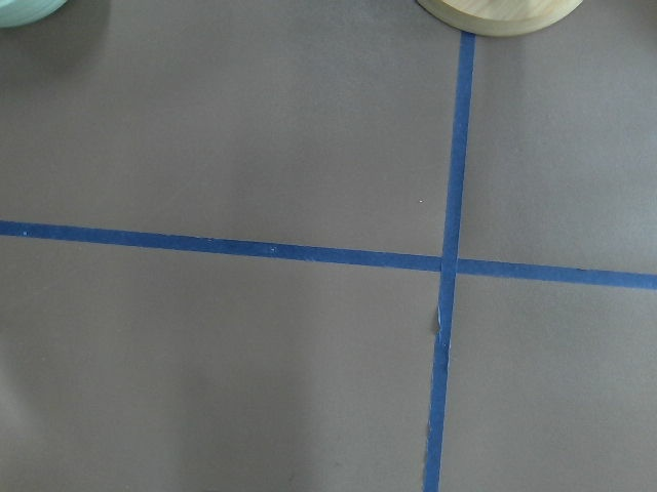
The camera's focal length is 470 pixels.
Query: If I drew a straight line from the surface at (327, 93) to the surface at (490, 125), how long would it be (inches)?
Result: around 4.4 inches
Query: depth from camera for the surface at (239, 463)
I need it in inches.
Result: around 12.5 inches
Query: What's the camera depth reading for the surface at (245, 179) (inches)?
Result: around 12.7 inches
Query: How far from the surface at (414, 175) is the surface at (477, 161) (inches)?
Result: around 1.7 inches
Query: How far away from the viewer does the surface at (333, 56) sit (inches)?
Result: around 12.7 inches
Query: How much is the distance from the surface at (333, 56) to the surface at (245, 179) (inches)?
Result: around 4.1 inches
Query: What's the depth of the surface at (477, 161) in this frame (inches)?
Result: around 12.6 inches
